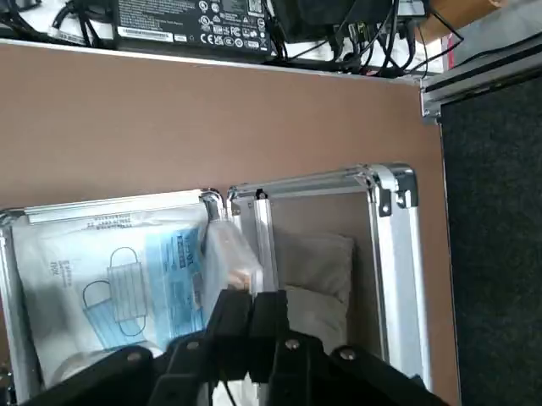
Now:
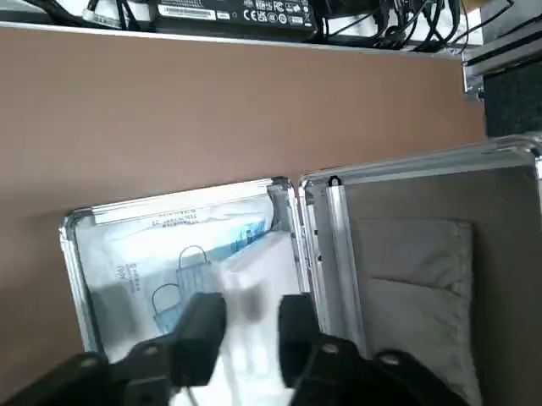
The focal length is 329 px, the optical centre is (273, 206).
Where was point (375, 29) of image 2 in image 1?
[332, 54]
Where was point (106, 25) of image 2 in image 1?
[70, 41]
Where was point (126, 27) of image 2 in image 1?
[90, 44]
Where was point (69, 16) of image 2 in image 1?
[33, 32]
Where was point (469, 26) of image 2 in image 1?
[428, 56]
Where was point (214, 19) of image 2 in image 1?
[172, 40]
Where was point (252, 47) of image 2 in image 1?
[211, 67]
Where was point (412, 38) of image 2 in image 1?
[370, 64]
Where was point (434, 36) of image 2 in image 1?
[389, 64]
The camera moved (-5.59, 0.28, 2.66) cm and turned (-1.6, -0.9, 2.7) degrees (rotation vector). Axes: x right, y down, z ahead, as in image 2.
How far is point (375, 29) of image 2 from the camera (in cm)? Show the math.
Match in image 1: (332, 54)
Lens distortion: small
Without the rotation = (332, 54) rotated by (1.6, 0.9, -2.7) degrees = (331, 39)
Disparity in x = 331 - 375 = -44 px
Pixels from centre = 331 - 273 = 58 px
Depth = (focal length × move right - pixels from centre × move ahead) / disparity = (329 × (-5.59) - 58 × 2.66) / (-44) = (-1839.11 - 154.28) / (-44) = -1993.39 / (-44) = 45.3 cm
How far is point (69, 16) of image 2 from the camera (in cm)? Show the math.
Match in image 1: (33, 32)
Lens distortion: small
Without the rotation = (33, 32) rotated by (1.6, 0.9, -2.7) degrees = (29, 34)
Disparity in x = 29 - 69 = -40 px
Pixels from centre = 29 - 273 = -244 px
Depth = (focal length × move right - pixels from centre × move ahead) / disparity = (329 × (-5.59) - (-244) × 2.66) / (-40) = (-1839.11 - (-649.04)) / (-40) = -1190.07 / (-40) = 29.8 cm
